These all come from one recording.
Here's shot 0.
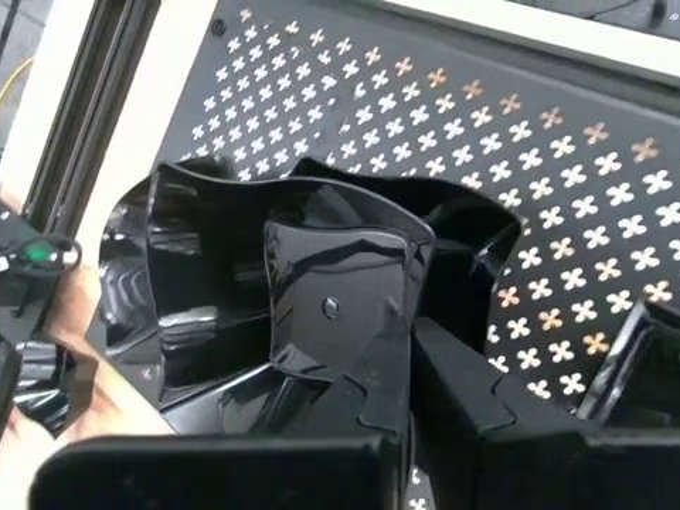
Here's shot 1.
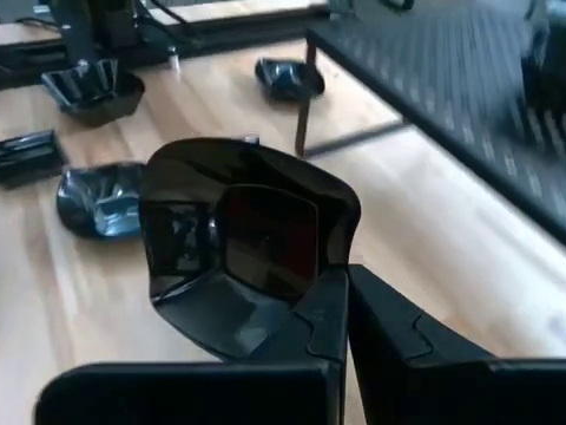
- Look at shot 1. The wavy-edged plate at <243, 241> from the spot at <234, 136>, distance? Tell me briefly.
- approx 304mm
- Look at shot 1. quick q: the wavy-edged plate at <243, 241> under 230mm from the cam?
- Yep
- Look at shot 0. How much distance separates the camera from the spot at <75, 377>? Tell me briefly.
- 469mm, roughly.
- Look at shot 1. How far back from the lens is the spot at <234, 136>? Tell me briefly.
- 431mm or so.
